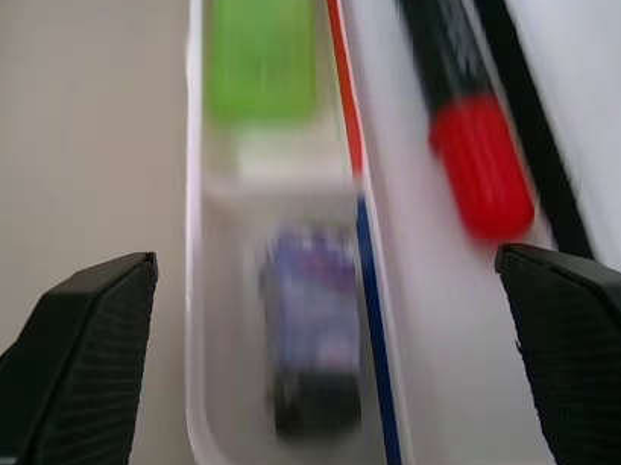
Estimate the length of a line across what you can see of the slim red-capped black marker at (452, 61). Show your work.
True span ≈ 1.6 cm
Edges: (419, 74), (478, 52)
Span in pixels = √((478 − 419)² + (74 − 52)²) = 63 px
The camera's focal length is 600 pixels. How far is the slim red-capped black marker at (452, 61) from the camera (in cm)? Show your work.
Depth = focal length × true span ÷ span in pixels = 600 × 1.6 ÷ 63 = 15.2 cm
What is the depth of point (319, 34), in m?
0.178
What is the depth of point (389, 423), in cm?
12.3
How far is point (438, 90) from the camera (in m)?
0.152
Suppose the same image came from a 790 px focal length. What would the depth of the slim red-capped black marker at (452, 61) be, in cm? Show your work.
Depth = focal length × true span ÷ span in pixels = 790 × 1.6 ÷ 63 = 20.1 cm
